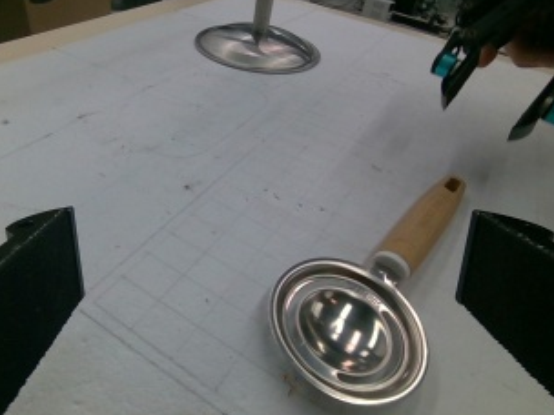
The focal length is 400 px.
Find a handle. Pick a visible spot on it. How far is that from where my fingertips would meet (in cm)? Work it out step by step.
Where the fingertips would meet: pixel (263, 228), depth ≈ 11.4 cm
Handle: pixel (405, 246), depth ≈ 21.2 cm
Ahead = object depth - fingertip depth = 21.2 - 11.4 = 9.8 cm
Right of the fingertips ≈ 8.5 cm
Down from the fingertips ≈ 1.6 cm
Straight-line distance = √(ahead² + right² + down²) = √(9.8² + 8.5² + 1.6²) = 13.1 cm
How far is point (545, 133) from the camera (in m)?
0.383
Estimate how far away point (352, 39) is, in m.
0.540
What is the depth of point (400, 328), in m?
0.185
